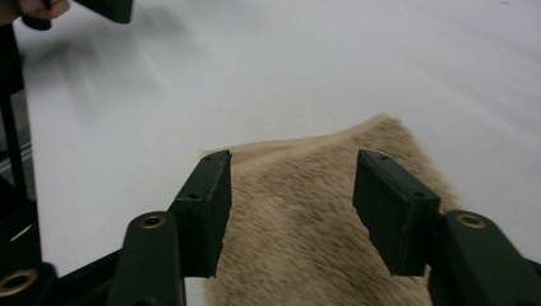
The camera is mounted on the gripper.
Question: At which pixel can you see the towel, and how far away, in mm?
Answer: x=300, y=249, 138 mm

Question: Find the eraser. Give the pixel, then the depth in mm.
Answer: no eraser in this image

